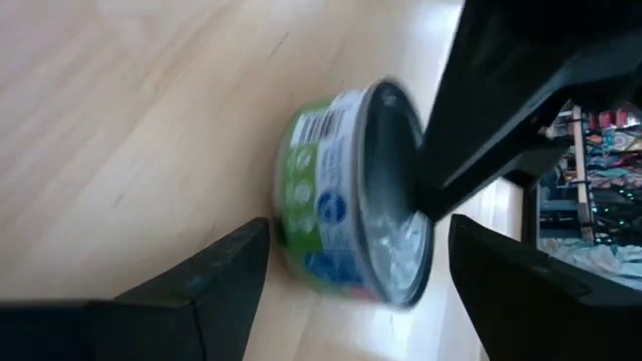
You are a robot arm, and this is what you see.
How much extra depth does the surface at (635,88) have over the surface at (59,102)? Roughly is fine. Around 6 centimetres
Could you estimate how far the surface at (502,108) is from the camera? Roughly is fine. Around 12 centimetres
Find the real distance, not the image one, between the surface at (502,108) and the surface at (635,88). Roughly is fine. Around 7 centimetres
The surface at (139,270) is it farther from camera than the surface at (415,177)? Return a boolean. False
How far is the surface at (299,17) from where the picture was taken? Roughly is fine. Around 14 centimetres
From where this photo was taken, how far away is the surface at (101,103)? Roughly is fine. Around 8 centimetres
